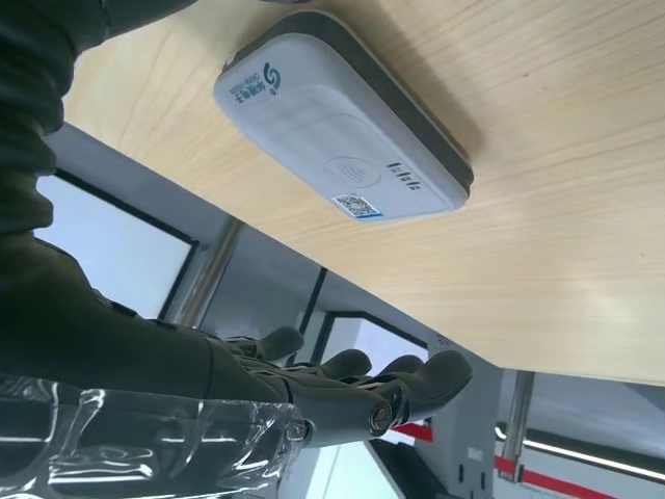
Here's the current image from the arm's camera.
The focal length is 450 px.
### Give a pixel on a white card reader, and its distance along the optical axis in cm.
(342, 140), 22 centimeters

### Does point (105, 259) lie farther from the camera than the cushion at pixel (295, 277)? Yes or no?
I don't see any cushion in this image.

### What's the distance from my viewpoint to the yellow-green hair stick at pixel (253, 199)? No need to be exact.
I'd need a view that shows the yellow-green hair stick, and this one doesn't.

